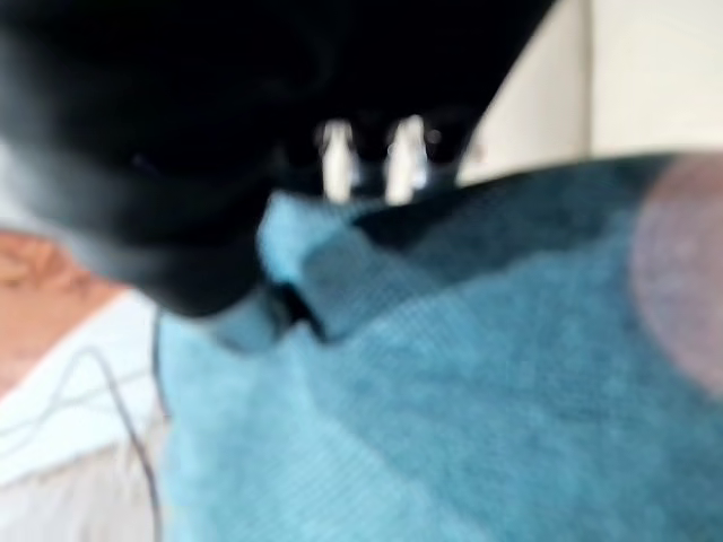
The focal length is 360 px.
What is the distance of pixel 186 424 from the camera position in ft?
0.341

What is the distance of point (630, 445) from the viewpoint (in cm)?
7.6

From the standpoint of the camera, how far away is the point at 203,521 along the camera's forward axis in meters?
0.099

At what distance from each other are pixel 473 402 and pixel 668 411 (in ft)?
0.129

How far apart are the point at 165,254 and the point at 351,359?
5.2 centimetres

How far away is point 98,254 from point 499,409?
3.45 inches

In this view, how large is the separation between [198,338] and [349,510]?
6.2 centimetres

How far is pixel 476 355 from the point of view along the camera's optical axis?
8.5 cm

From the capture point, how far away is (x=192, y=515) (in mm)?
100

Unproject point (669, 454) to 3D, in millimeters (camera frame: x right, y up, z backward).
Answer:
(67, -35, -73)

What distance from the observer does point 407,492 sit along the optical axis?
8.6 cm

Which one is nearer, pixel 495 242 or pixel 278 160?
pixel 278 160

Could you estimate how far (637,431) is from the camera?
0.076 m

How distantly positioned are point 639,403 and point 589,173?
5.3 cm

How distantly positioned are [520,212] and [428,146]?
0.098 ft

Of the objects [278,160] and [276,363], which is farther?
[276,363]

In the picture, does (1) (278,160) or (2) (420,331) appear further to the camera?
(2) (420,331)

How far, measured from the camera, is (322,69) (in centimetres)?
5.6

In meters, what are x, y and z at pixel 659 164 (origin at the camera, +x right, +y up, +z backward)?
(0.078, 0.031, -0.088)

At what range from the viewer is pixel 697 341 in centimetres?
7.9

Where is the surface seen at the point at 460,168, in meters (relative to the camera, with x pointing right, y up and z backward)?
(0.034, 0.035, -0.104)
